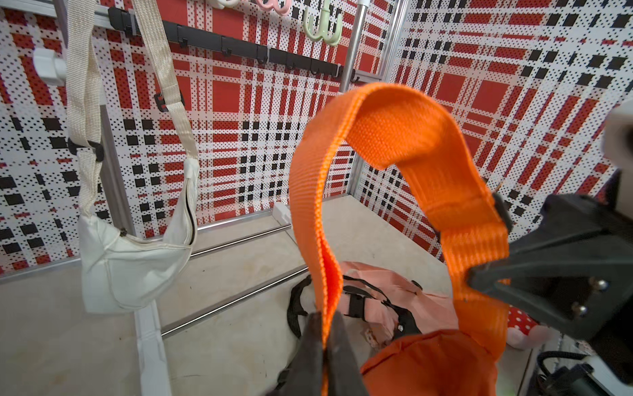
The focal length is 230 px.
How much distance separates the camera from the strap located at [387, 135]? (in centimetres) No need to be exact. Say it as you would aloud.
Thirteen centimetres
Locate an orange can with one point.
Orange can not found
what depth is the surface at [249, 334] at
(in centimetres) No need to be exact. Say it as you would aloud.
Forty-five centimetres
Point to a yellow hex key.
Not found
